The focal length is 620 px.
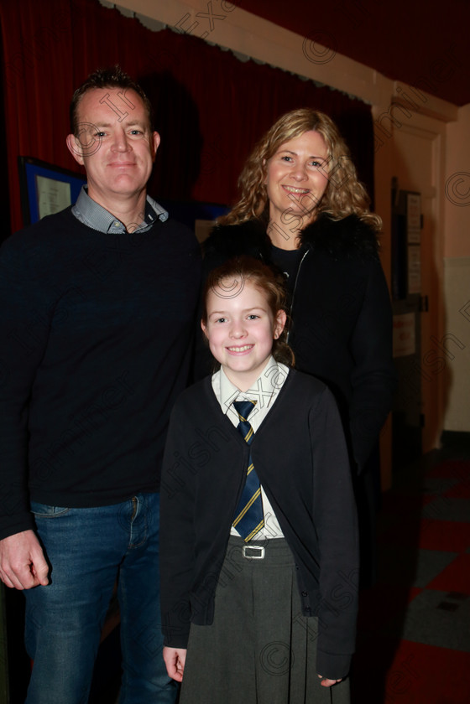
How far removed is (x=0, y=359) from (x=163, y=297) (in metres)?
0.40

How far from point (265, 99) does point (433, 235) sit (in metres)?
2.69

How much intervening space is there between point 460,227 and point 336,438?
477 cm

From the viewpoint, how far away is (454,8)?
3.47 meters

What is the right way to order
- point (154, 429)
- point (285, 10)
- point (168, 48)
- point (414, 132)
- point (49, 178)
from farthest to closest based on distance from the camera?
point (414, 132) > point (285, 10) > point (168, 48) > point (49, 178) > point (154, 429)

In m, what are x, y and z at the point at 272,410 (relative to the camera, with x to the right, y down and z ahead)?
(0.08, 0.12, 1.33)

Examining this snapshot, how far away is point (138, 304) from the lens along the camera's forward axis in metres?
1.45

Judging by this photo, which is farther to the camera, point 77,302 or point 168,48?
point 168,48

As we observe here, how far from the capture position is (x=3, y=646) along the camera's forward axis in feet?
5.66

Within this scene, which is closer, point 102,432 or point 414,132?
point 102,432

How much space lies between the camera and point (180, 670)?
1.37 metres

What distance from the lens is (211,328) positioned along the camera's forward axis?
54.5 inches

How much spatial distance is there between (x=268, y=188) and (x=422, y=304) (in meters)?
4.00

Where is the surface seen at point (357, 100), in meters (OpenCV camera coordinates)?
(0.81, -1.67, 4.13)

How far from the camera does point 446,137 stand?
5.51 meters

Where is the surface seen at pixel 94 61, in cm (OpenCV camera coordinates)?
(-54, -113, 242)

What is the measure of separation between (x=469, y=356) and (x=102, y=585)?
4.72 metres

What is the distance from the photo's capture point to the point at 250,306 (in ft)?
4.48

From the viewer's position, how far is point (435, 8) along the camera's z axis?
3.44m

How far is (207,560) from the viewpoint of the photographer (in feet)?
4.29

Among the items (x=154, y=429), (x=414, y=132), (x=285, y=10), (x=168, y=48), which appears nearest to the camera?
(x=154, y=429)

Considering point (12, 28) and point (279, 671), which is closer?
point (279, 671)

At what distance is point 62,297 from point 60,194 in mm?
597
